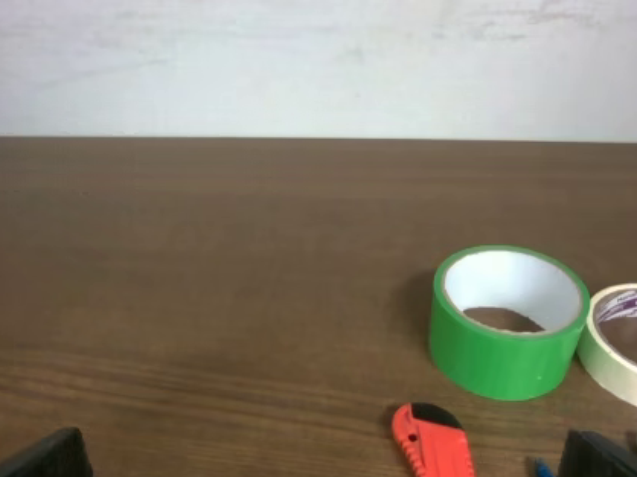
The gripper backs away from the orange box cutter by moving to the left.
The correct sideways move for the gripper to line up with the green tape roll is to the right.
